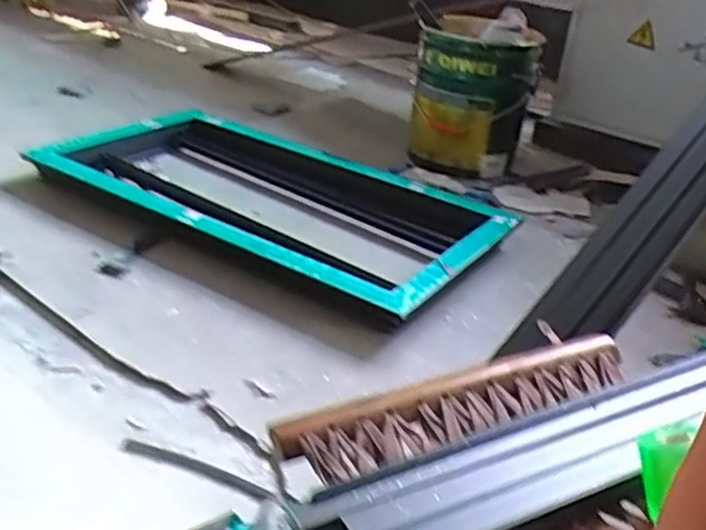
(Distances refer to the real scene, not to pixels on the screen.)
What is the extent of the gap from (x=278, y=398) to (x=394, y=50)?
192.2 centimetres

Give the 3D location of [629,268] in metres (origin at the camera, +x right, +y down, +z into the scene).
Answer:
(0.346, 0.004, 0.903)

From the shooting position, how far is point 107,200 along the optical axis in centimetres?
133.1

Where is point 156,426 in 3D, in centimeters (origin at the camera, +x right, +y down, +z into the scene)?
(-24.3, 20.0, 90.6)

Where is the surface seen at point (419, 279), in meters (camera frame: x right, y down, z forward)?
(0.105, 0.024, 1.150)

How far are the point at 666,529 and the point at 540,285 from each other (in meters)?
1.094

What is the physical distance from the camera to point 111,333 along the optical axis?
41.38 inches

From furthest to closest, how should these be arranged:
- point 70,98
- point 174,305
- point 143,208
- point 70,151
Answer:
point 70,98 → point 70,151 → point 143,208 → point 174,305

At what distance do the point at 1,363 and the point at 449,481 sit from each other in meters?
0.718

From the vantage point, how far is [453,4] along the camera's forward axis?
5.401 feet

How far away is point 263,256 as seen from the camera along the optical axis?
1174mm

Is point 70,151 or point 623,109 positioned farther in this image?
point 623,109

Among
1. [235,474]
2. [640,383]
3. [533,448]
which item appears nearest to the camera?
[533,448]

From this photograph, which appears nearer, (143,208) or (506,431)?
(506,431)

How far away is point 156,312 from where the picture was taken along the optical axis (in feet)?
3.594

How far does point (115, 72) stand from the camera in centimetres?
227.1

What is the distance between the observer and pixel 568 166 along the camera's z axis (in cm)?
185.8

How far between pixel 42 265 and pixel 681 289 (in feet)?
3.624

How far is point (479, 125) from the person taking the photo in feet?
5.561

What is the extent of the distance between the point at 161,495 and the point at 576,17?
1507 millimetres

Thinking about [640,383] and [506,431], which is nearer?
[506,431]

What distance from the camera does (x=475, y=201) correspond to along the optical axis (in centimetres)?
161.6

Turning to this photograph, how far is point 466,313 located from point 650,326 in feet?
1.202
